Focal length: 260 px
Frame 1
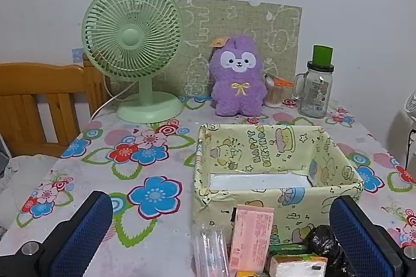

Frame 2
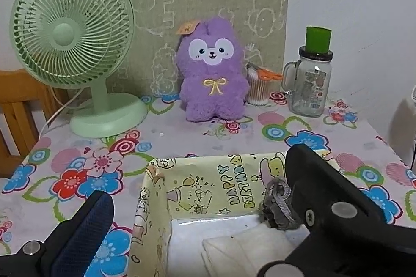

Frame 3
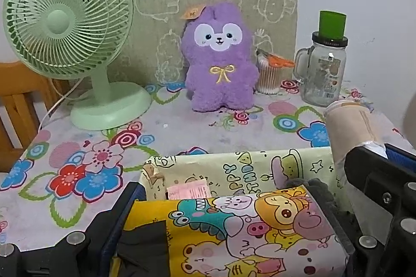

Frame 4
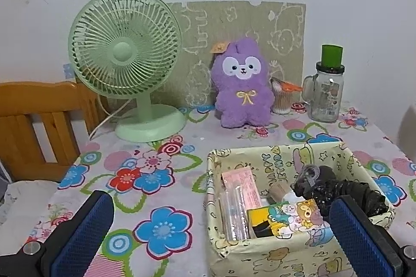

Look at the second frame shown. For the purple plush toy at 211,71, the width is 13.6 cm.
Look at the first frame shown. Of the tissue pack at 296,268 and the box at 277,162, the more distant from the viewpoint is the box.
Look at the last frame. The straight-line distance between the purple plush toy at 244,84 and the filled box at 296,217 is 38.5 cm.
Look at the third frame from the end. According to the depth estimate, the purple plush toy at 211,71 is 50.0 cm from the camera.
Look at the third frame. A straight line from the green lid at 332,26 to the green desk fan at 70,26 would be 43.7 cm long.
